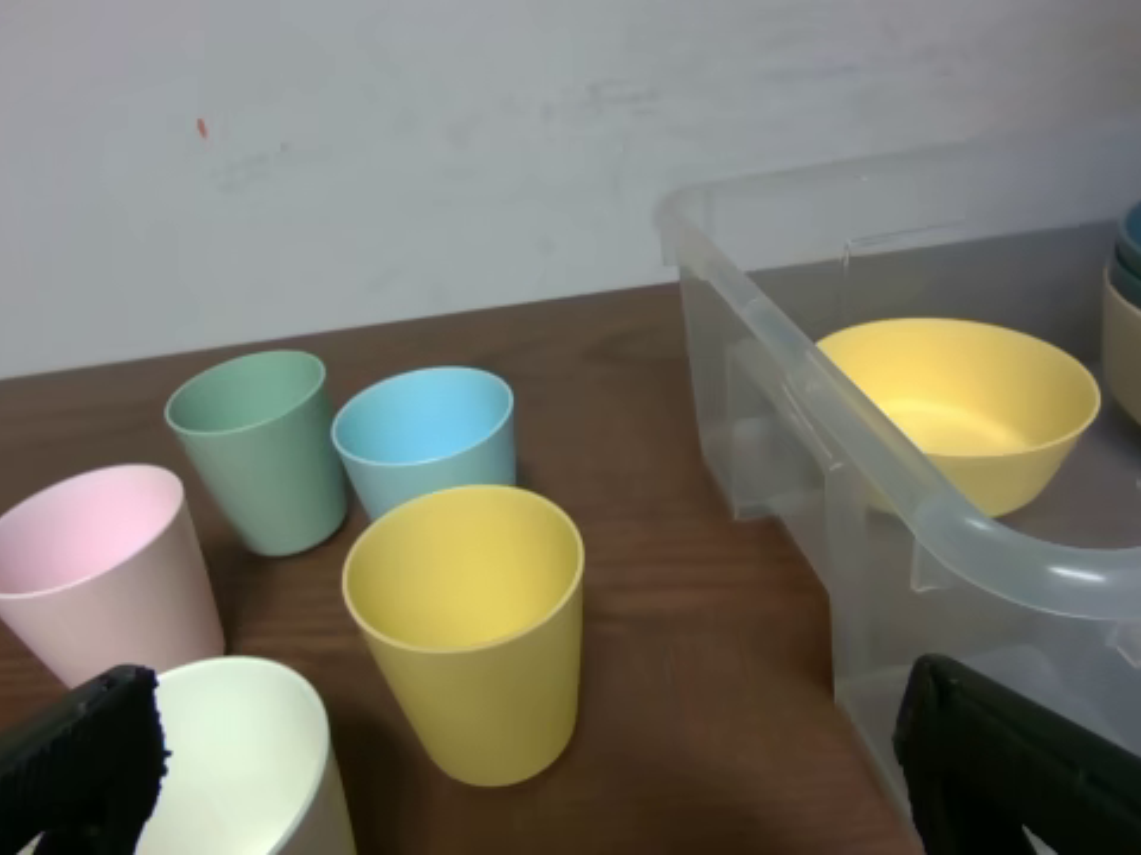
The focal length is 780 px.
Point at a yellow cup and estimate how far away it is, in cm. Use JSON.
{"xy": [464, 568], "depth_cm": 28.5}
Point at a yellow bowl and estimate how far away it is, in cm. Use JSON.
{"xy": [980, 390], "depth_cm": 36.4}
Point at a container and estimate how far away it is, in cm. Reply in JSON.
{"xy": [1092, 594], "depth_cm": 14.1}
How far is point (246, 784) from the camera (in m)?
0.230
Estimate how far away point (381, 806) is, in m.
0.266
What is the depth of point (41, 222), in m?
0.559
